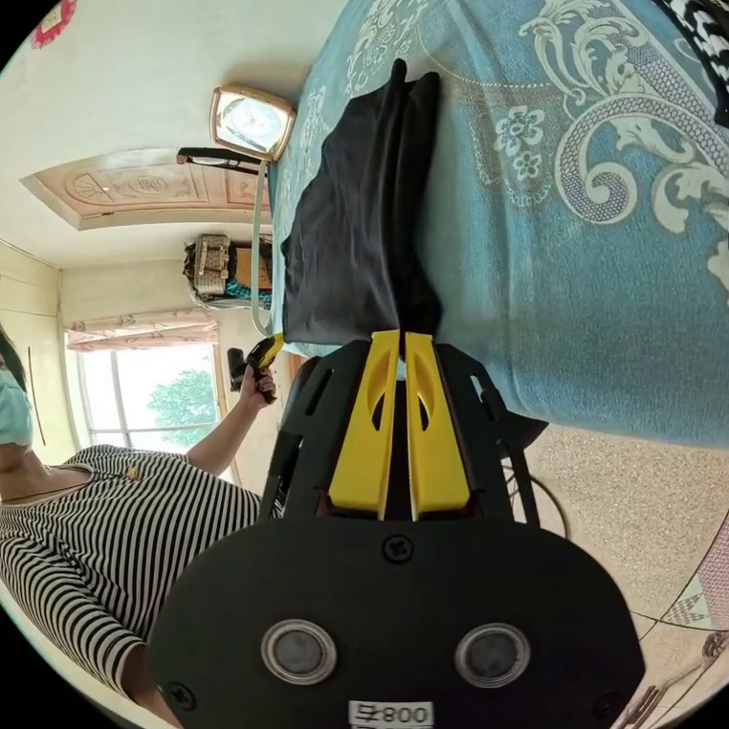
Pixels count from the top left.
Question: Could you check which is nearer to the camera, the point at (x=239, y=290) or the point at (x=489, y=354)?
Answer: the point at (x=489, y=354)

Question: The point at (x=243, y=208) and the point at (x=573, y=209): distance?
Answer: 274.0 centimetres

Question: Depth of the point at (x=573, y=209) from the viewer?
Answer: 9.8 centimetres

